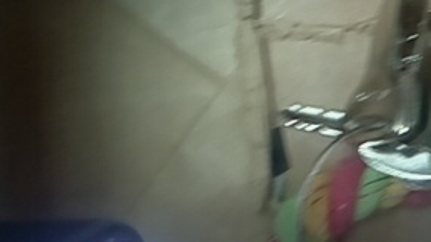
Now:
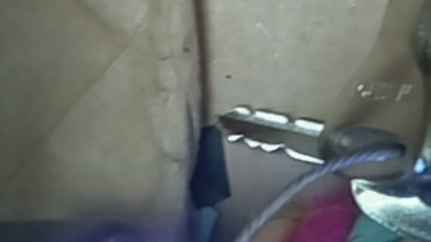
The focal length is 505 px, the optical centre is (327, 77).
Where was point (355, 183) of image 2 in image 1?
[360, 146]
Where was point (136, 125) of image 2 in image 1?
[233, 131]
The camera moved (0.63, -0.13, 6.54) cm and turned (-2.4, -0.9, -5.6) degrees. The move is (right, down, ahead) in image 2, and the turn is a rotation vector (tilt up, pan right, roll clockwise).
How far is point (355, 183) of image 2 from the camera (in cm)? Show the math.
Same point in image 1: (360, 146)
Lens distortion: small
With the camera's turn undone = (360, 146) rotated by (2.4, 0.9, 5.6) degrees = (362, 128)
Shift in y = 128 - 183 = -55 px
Pixels from centre = 128 - 77 = 51 px
Depth = (focal length * move down - pixels from centre * move ahead) / shift = (505 * (-0.13) - 51 * 6.54) / (-55) = (-65.65 - 333.54) / (-55) = -399.19 / (-55) = 7.3 cm
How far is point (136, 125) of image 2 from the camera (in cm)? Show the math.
Same point in image 1: (233, 131)
Lens distortion: small
With the camera's turn undone = (233, 131) rotated by (2.4, 0.9, 5.6) degrees = (238, 101)
Shift in x = 238 - 136 = 102 px
Pixels from centre = 238 - 327 = -89 px
Depth = (focal length * move right - pixels from centre * move ahead) / shift = (505 * 0.63 - (-89) * 6.54) / 102 = (318.15 - (-582.06)) / 102 = 900.21 / 102 = 8.8 cm
